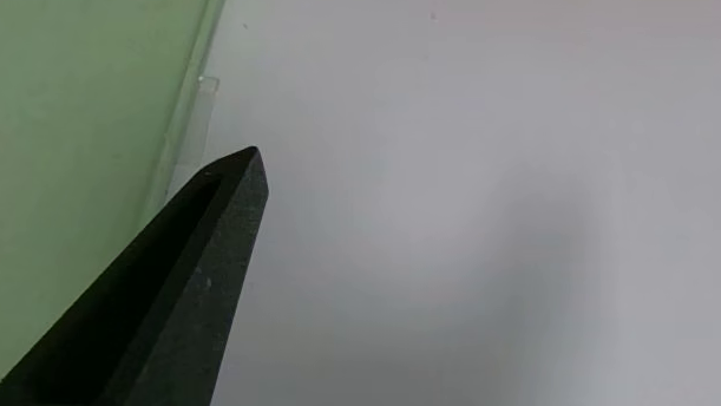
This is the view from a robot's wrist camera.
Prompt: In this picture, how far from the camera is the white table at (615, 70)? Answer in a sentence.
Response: Looking through the camera, the white table at (615, 70) is about 25.5 centimetres away.

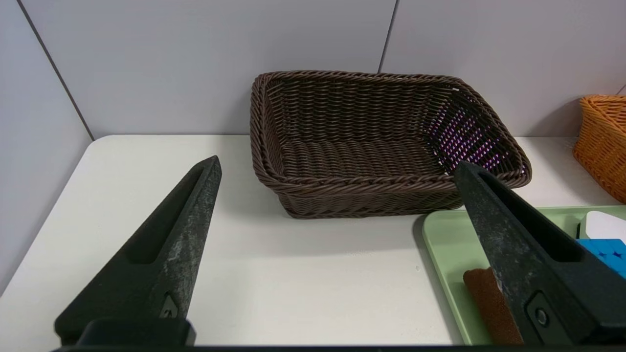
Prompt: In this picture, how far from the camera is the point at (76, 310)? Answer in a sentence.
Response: Looking through the camera, the point at (76, 310) is about 6.1 centimetres away.

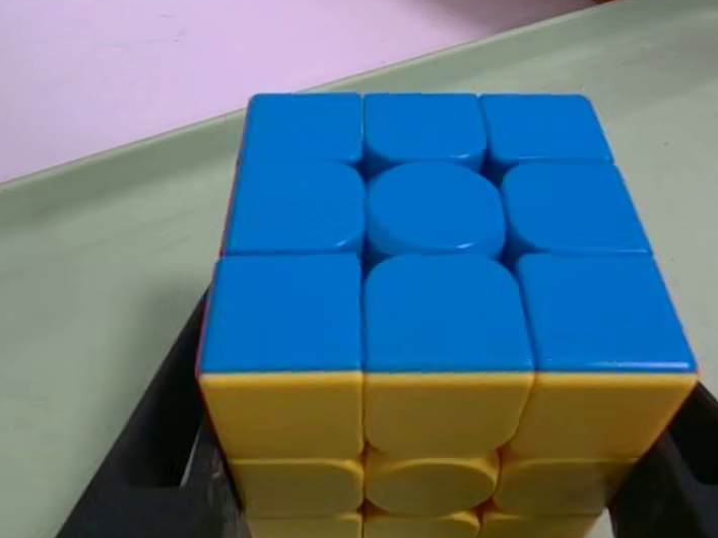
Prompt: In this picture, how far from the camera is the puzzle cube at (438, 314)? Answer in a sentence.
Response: Looking through the camera, the puzzle cube at (438, 314) is about 8.0 centimetres away.

